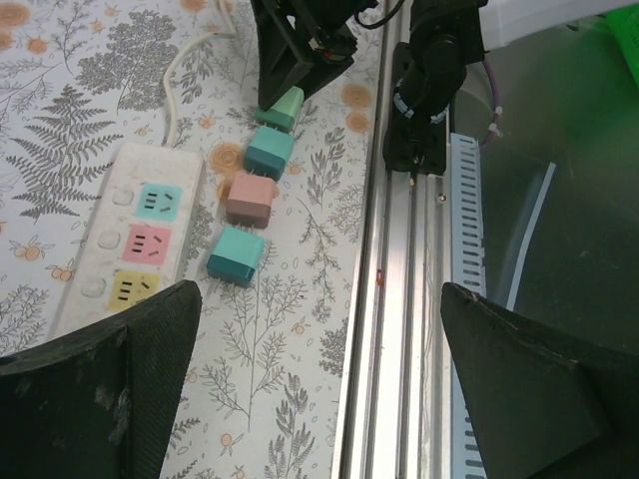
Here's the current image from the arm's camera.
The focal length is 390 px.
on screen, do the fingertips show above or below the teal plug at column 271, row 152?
below

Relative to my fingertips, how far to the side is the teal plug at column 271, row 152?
4.9 centimeters left

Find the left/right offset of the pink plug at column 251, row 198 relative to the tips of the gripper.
6.5 centimeters left

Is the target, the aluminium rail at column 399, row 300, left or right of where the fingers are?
right

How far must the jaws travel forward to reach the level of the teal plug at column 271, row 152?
23.9 centimeters

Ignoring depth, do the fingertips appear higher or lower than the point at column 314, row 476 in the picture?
higher

